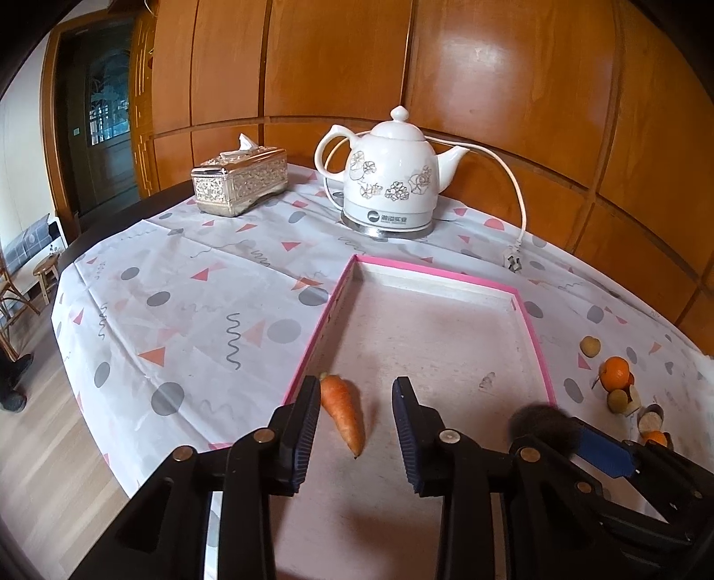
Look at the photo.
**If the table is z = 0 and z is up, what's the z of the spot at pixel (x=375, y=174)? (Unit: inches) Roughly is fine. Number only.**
4

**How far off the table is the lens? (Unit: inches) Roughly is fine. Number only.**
7

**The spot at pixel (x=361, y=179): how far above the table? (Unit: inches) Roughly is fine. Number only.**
3

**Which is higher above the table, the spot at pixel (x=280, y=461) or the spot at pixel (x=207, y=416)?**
spot at pixel (x=280, y=461)

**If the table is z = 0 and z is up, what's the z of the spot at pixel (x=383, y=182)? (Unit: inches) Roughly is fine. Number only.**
3

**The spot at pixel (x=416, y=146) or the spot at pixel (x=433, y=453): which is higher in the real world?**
spot at pixel (x=416, y=146)

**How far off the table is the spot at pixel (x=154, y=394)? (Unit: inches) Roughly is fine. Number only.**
0

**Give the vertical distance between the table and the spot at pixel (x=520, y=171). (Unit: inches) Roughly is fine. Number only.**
5

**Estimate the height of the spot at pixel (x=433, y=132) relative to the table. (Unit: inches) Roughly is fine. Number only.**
6

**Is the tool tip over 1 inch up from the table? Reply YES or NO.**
YES

